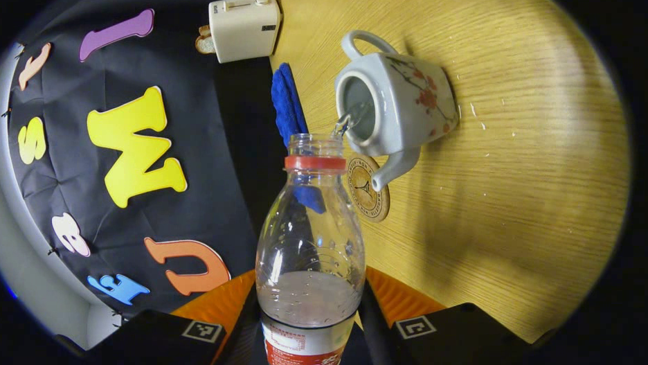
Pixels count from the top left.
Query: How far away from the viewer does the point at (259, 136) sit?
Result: Roughly 22.7 inches
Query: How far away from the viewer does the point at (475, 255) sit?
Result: Roughly 4.8 inches
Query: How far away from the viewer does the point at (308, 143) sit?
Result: Roughly 3.8 inches
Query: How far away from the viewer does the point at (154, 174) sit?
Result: Roughly 19.6 inches
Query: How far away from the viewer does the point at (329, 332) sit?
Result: Roughly 3.4 inches
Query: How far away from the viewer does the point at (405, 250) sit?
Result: Roughly 8.3 inches
